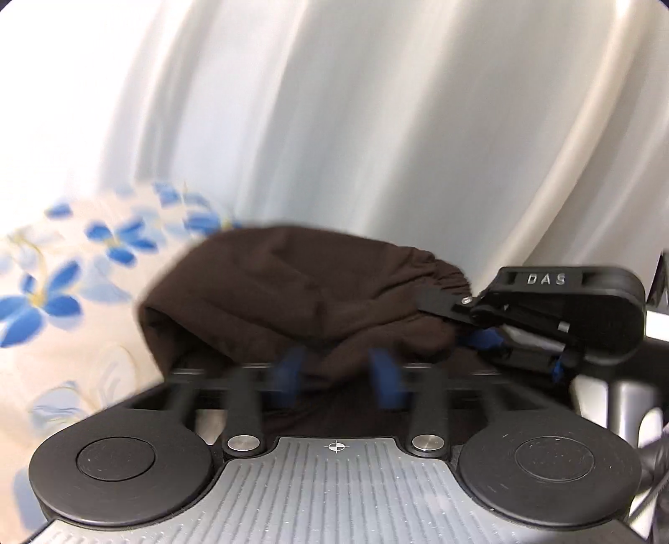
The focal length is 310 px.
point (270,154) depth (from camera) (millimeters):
435
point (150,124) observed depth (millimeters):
411
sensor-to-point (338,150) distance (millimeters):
419
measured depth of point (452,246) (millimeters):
422
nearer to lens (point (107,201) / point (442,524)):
point (442,524)
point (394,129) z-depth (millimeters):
376
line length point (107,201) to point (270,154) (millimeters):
250
